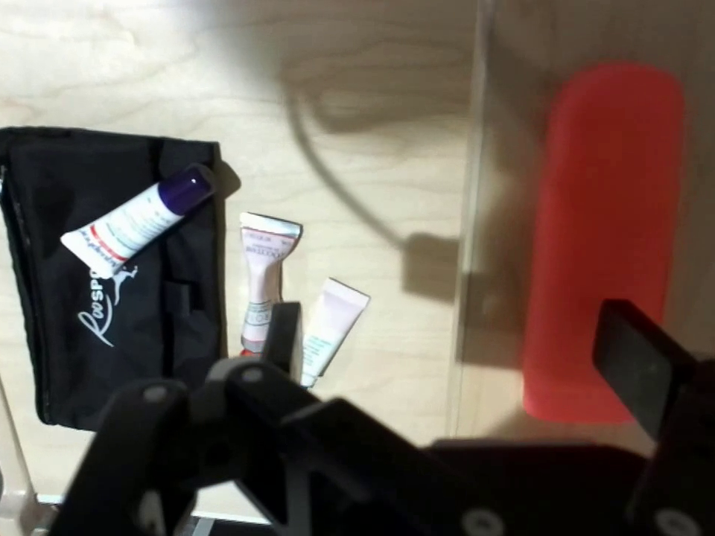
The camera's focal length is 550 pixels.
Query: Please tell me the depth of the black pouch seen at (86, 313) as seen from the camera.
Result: 0.284 meters, roughly.
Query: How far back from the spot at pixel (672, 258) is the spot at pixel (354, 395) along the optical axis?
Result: Something like 0.137 meters.
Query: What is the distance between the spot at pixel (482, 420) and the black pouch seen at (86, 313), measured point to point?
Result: roughly 0.206 meters
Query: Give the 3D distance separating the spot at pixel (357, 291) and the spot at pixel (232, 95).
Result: roughly 0.112 meters
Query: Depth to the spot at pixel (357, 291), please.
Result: That's 0.282 meters.
